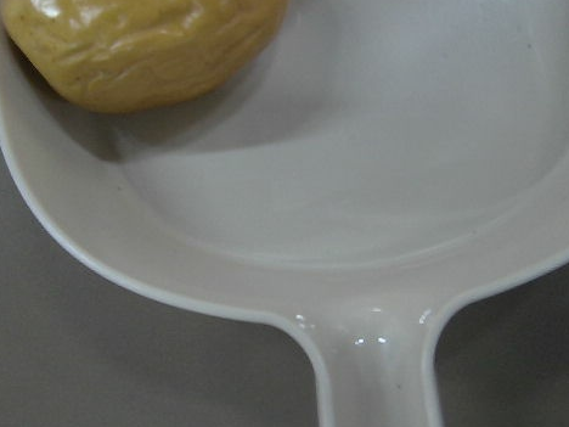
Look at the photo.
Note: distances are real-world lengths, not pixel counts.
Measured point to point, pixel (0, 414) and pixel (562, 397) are twenty-one centimetres apart.
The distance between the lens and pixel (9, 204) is twenty-two centimetres.
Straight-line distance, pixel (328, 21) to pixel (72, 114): ten centimetres.
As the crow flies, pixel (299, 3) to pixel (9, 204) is fourteen centimetres.
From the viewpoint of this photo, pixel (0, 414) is twenty-two centimetres away.
